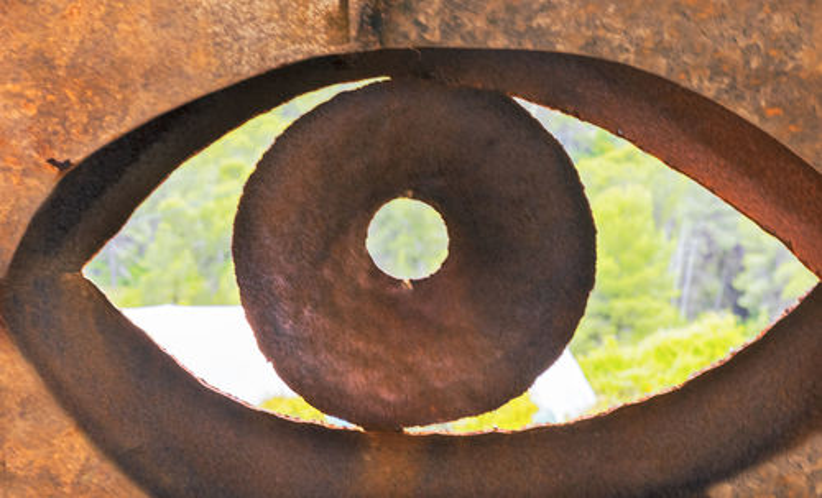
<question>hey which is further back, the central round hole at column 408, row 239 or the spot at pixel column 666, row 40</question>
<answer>The central round hole at column 408, row 239</answer>
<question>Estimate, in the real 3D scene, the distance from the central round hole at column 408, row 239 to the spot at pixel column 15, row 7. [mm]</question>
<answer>523mm</answer>
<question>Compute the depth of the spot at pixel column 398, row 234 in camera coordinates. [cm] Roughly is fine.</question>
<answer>85cm</answer>
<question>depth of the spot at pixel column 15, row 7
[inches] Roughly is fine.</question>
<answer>13in</answer>
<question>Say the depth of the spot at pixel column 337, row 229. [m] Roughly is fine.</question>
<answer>0.35m</answer>
